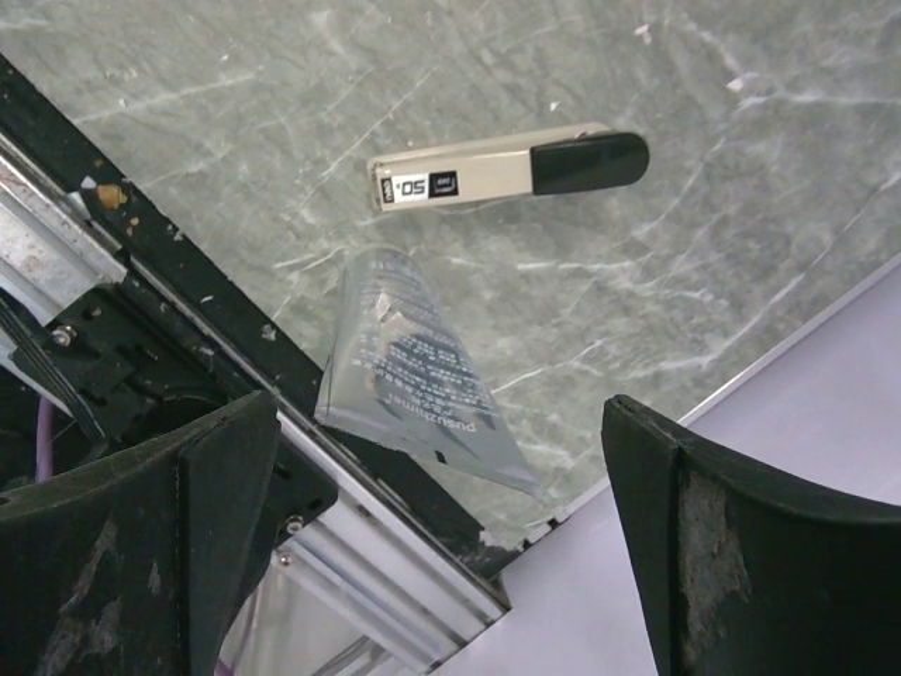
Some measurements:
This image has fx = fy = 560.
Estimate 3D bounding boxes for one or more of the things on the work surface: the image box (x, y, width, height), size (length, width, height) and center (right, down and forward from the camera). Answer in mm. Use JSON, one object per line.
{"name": "beige and black stapler", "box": [367, 123, 282, 88], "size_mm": [142, 30, 58], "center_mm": [27, -94, 302]}

